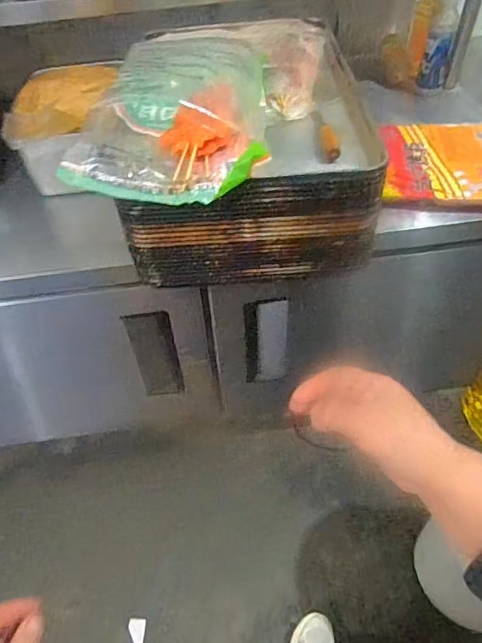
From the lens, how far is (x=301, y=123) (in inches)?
31.04

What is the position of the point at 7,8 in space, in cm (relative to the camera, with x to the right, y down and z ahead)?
(-53.5, -71.6, 105.0)

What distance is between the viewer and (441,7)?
109.8 centimetres

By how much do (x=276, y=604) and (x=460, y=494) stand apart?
1062 mm

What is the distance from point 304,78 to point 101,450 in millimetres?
1156

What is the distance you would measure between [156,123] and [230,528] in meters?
1.021

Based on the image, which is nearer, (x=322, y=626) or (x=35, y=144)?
(x=35, y=144)

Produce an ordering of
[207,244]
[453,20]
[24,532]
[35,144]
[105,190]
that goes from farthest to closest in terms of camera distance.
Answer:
[24,532] → [453,20] → [35,144] → [207,244] → [105,190]

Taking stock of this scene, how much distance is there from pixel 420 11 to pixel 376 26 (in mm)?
184

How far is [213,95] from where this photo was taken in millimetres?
657

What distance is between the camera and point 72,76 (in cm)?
106.2

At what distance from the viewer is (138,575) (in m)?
1.288

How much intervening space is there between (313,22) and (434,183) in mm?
449

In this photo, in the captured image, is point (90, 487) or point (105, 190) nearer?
point (105, 190)

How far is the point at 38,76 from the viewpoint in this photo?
3.582 feet

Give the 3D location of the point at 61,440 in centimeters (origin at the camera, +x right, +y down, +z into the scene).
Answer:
(-55.0, 36.3, 144.2)

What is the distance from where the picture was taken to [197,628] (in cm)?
118.2

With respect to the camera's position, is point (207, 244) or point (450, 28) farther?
point (450, 28)

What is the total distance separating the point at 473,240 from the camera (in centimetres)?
118.1

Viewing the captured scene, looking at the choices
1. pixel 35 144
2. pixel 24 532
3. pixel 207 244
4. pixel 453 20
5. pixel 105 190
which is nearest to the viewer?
pixel 105 190

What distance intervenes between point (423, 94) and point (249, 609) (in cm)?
137.6

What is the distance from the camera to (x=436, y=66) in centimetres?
117.1

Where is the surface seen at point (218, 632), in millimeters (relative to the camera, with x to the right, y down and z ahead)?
(-57, 751, 1168)
